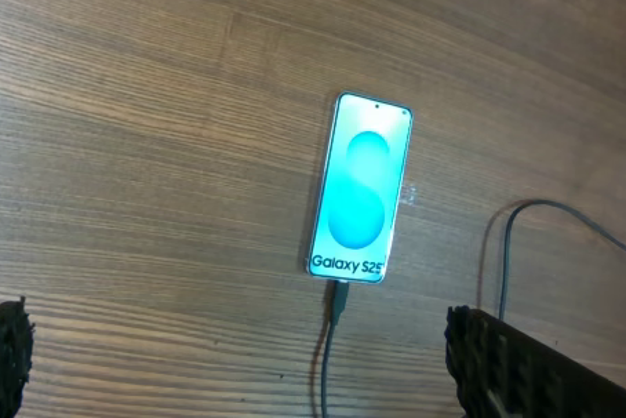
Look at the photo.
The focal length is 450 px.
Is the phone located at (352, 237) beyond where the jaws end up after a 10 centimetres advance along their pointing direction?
yes
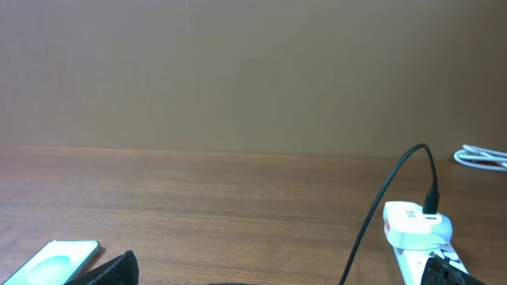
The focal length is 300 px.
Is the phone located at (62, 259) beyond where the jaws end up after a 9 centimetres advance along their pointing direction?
yes
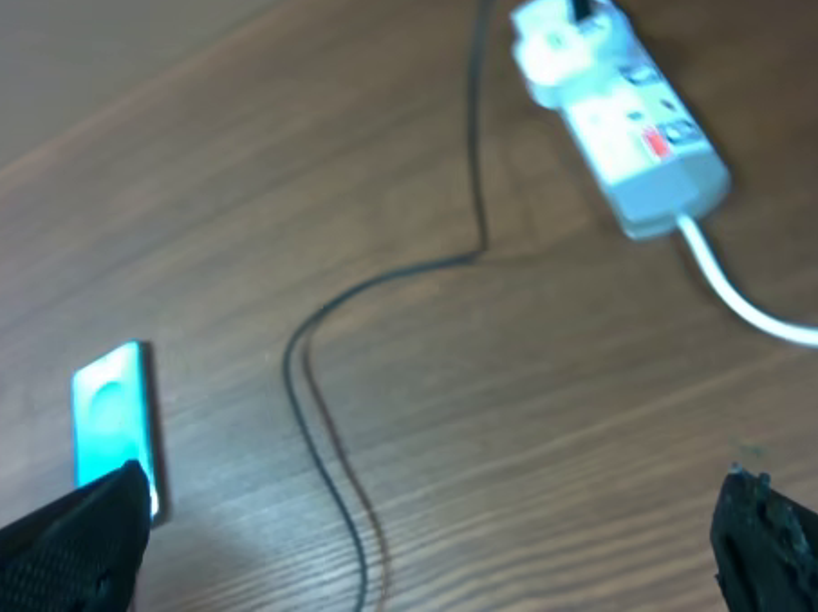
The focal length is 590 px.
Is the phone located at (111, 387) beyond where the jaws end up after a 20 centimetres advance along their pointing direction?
yes
